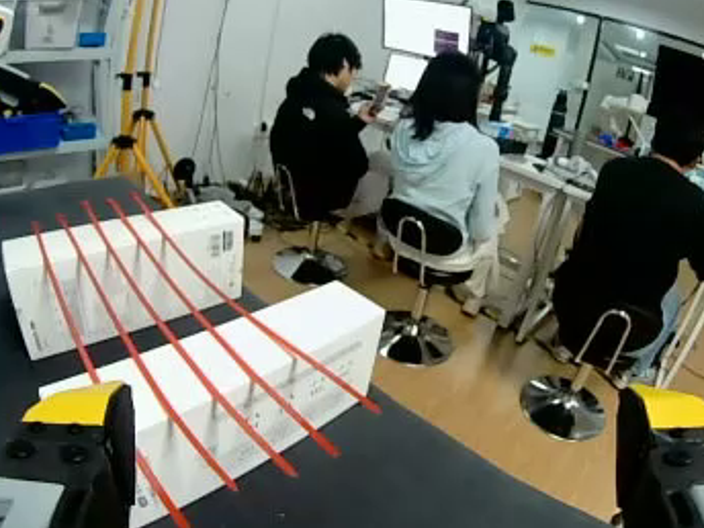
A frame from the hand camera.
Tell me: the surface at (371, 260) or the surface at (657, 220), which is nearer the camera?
surface at (657, 220)
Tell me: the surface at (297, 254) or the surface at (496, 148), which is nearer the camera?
surface at (496, 148)
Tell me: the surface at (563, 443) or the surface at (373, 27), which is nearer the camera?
surface at (563, 443)
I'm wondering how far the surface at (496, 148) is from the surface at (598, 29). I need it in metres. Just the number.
4.9
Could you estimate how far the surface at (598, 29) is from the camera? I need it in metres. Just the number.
4.3
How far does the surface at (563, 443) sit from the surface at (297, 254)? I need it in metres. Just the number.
1.6
